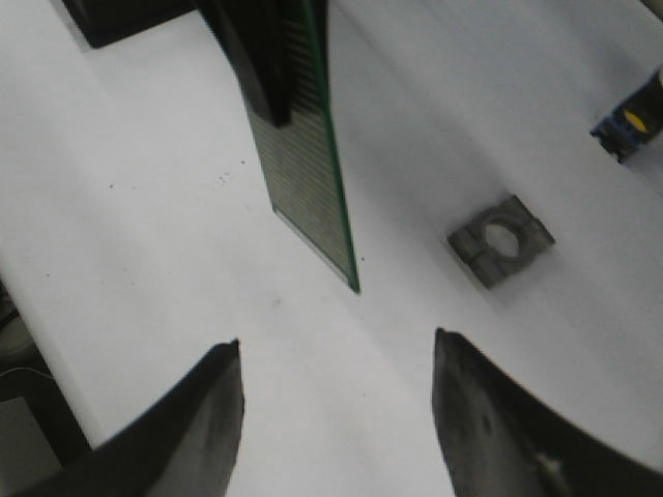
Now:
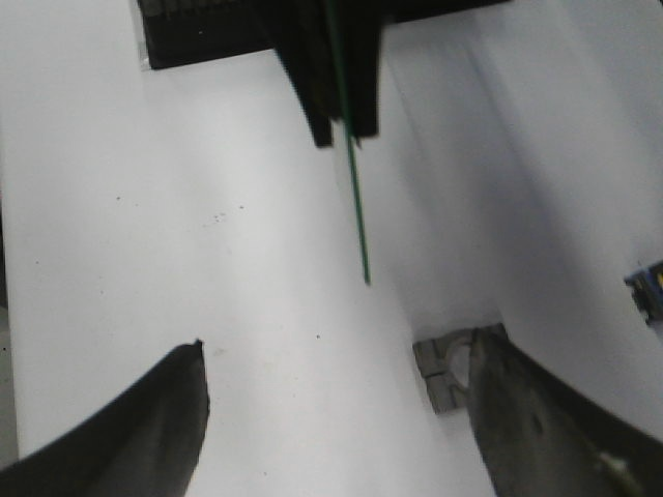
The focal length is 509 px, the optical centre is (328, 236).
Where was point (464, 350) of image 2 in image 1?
[491, 229]
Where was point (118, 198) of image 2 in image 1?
[110, 186]
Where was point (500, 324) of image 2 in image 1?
[513, 196]
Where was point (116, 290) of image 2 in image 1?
[148, 276]
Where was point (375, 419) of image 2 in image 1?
[441, 312]
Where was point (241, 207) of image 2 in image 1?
[242, 162]
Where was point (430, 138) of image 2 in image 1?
[390, 54]
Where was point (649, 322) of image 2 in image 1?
[620, 161]
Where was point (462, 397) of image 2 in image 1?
[507, 265]
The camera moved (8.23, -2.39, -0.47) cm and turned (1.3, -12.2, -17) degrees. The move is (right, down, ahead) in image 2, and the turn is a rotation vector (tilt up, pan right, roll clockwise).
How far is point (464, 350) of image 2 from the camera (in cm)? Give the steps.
In image 1: (491, 229)
Lens distortion: small
With the camera's turn undone = (491, 229) rotated by (-1.3, 12.2, 17) degrees = (612, 310)
Parallax in x = 612 - 464 = 148 px
Pixels from centre = 612 - 328 = 284 px
Depth = (focal length * move right - pixels from centre * move ahead) / parallax = (509 * 8.23 - 284 * (-0.47)) / 148 = (4189.07 - (-133.48)) / 148 = 4322.55 / 148 = 29.2 cm
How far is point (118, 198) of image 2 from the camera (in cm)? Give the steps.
In image 1: (110, 186)
Lens distortion: small
With the camera's turn undone = (110, 186) rotated by (-1.3, 12.2, 17) degrees = (249, 158)
Parallax in x = 249 - 118 = 131 px
Pixels from centre = 249 - 328 = -79 px
Depth = (focal length * move right - pixels from centre * move ahead) / parallax = (509 * 8.23 - (-79) * (-0.47)) / 131 = (4189.07 - 37.13) / 131 = 4151.94 / 131 = 31.7 cm
